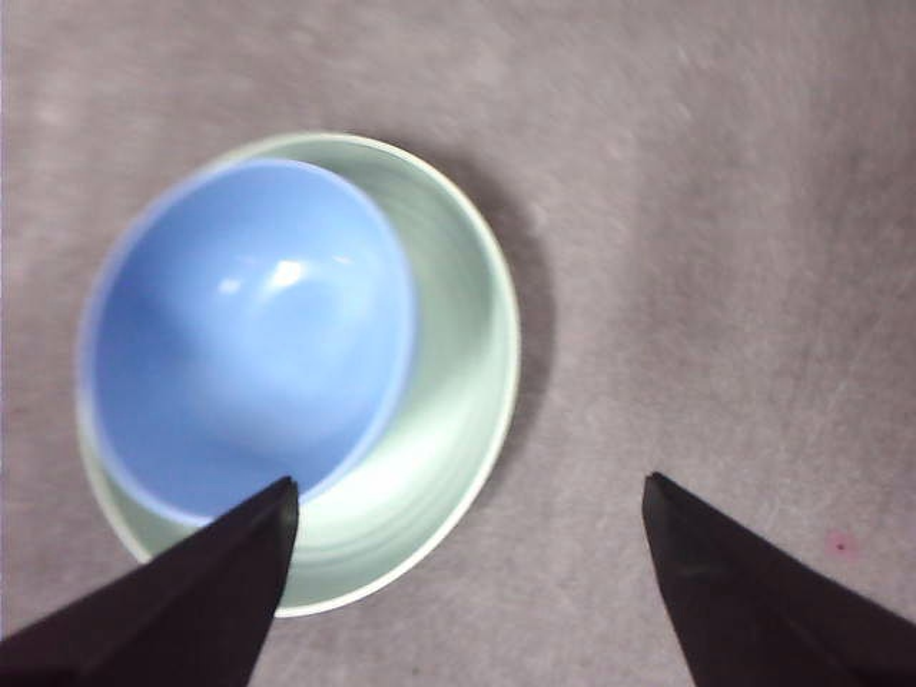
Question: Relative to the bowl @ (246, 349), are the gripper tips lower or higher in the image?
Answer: lower

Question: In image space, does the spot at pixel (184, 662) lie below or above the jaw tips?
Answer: below

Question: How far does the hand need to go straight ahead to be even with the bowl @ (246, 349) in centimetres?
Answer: 17.4

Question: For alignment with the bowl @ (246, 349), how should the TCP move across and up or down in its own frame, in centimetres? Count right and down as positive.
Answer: [-10.4, 4.0]

